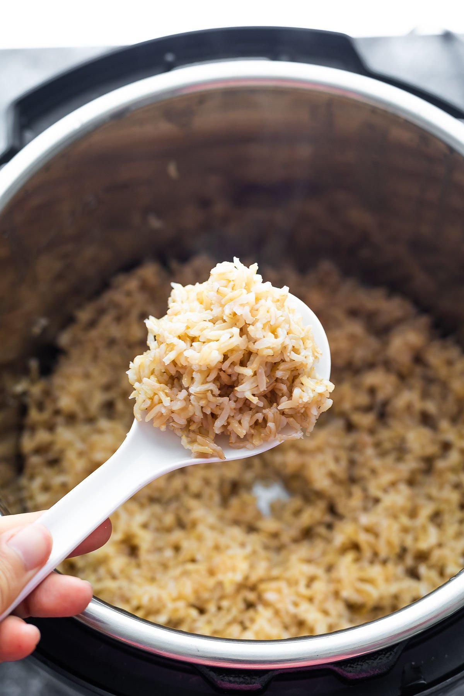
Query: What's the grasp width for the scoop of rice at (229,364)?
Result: 6.6 cm
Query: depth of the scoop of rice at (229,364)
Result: 27.4 cm
